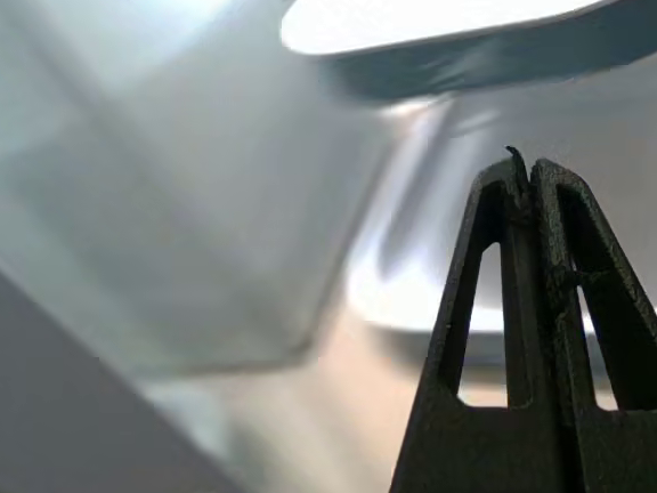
Estimate the camera's range to the spot at pixel (258,106).
A) 113.8 cm
B) 47.8 cm
C) 31.0 cm
D) 73.8 cm
Answer:
D) 73.8 cm
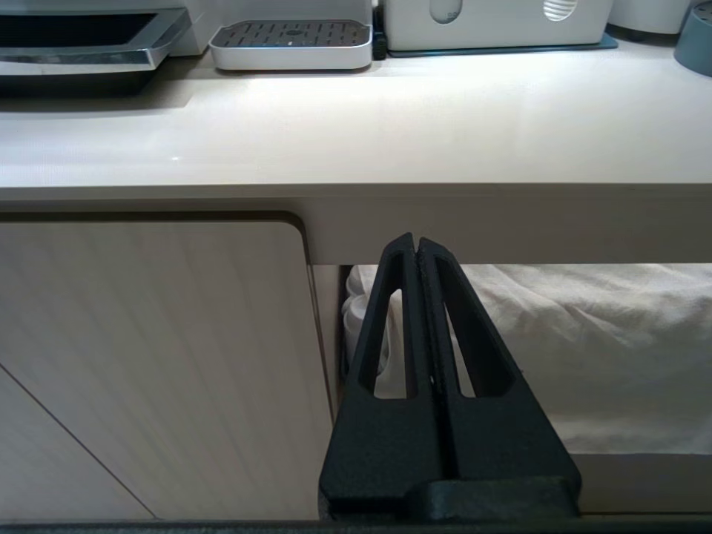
Estimate the camera's range to the spot at pixel (364,284).
A) 153.3 cm
B) 317.8 cm
C) 73.9 cm
Answer:
C) 73.9 cm
